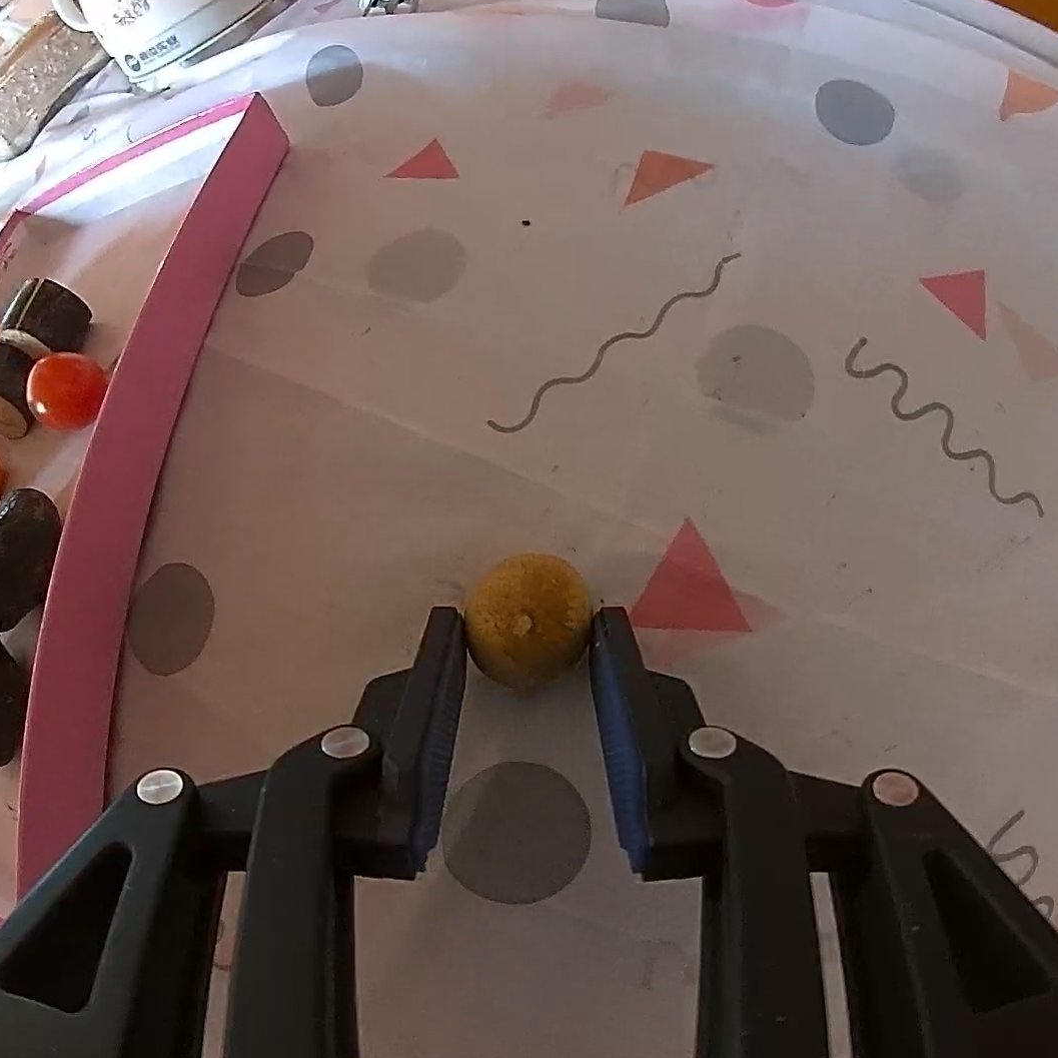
**State which way the red tomato at pixel 64,383 must move sideways for it to be horizontally centred in the photo.**
right

**At a 5 cm opening, is the small yellow fruit at pixel 525,614 too wide for the gripper fingers?**
no

**The red tomato at pixel 64,383: which way does the small yellow fruit at pixel 525,614 have to move to get there, right or left?**
left

**Ignoring horizontal offset, is the red tomato at pixel 64,383 down or up from the small yellow fruit at pixel 525,614 in the frame?**
up

